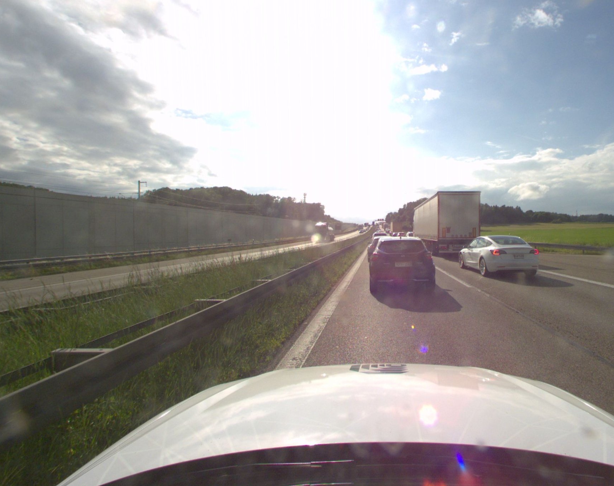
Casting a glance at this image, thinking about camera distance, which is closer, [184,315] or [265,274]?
[184,315]

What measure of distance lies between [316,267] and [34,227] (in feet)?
88.2

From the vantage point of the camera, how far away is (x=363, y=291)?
9.22 metres

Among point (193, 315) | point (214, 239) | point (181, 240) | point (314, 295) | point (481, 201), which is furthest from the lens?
point (214, 239)

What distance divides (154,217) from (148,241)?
2872 mm

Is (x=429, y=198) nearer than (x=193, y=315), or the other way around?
(x=193, y=315)

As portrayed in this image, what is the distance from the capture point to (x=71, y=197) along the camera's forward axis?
32343 millimetres

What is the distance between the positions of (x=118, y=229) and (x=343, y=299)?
3449 centimetres

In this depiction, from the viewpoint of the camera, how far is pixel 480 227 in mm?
19054

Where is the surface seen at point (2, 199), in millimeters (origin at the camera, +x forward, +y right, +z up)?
(27304, -19579, 2906)

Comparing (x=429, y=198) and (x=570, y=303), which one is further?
(x=429, y=198)

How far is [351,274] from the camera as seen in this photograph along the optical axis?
13.1 m

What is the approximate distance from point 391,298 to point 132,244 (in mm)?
36364

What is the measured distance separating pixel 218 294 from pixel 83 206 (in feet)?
108

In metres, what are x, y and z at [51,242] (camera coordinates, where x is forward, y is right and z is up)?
(30.62, -18.75, 0.14)

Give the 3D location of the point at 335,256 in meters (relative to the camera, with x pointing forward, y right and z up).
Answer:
(16.02, 1.45, -0.59)

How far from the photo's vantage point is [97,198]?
114 feet

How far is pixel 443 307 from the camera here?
6.85m

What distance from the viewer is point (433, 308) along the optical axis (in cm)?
666

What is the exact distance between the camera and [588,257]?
688 inches

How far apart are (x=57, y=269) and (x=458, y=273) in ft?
73.7

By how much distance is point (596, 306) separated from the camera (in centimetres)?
594

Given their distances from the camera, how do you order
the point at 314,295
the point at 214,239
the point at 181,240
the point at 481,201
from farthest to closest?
1. the point at 214,239
2. the point at 181,240
3. the point at 481,201
4. the point at 314,295
